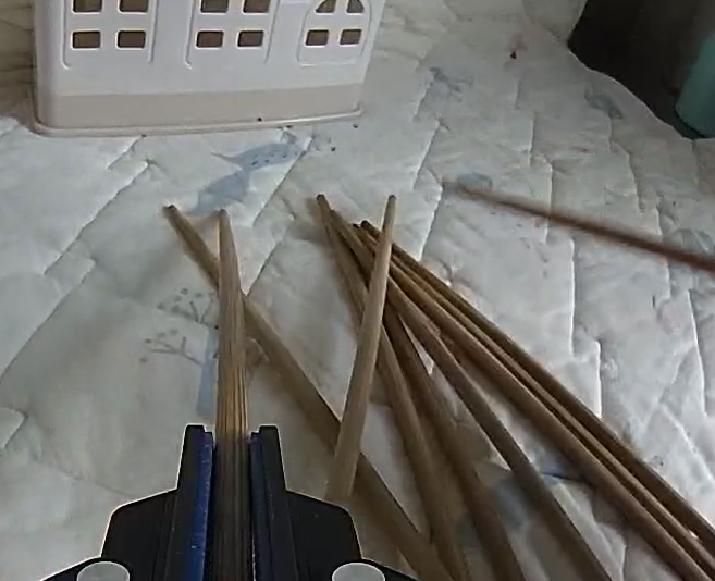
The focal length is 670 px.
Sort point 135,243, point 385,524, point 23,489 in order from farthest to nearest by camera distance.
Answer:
point 135,243, point 385,524, point 23,489

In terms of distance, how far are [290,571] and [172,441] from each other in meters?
0.14

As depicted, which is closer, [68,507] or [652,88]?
[68,507]

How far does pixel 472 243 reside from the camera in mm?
325

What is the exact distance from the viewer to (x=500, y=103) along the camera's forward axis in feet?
1.52

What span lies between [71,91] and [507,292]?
0.757 feet

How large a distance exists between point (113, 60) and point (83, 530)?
0.23 metres

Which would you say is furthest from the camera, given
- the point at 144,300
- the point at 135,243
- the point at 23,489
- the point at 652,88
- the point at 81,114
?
the point at 652,88

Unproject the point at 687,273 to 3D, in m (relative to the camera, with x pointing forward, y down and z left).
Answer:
(0.360, -0.009, -0.195)

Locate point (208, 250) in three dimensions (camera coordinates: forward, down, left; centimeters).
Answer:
(27.1, -1.6, 6.1)

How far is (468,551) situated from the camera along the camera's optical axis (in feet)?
0.67

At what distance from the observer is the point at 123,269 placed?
0.25 meters

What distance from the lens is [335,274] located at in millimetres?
284

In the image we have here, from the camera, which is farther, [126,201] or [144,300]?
[126,201]

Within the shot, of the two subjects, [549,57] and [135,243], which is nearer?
[135,243]

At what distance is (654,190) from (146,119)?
0.33 m

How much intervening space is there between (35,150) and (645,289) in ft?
1.06

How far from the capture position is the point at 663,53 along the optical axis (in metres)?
0.66

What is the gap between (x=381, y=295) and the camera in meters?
0.27

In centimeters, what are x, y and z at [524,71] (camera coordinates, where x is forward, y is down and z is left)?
(52.3, -17.7, -14.2)

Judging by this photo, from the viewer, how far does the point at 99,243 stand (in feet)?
0.86

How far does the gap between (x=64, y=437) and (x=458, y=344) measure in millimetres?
152

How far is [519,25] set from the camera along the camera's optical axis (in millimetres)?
550
